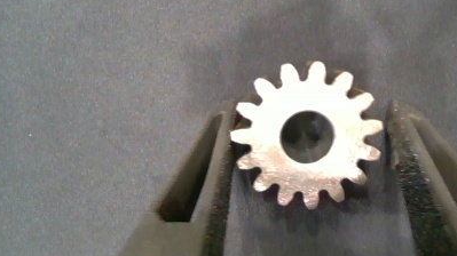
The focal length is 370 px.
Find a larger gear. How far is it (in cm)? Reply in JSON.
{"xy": [308, 130], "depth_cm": 12.6}
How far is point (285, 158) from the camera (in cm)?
10.7
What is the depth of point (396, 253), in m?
0.139
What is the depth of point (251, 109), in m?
0.106
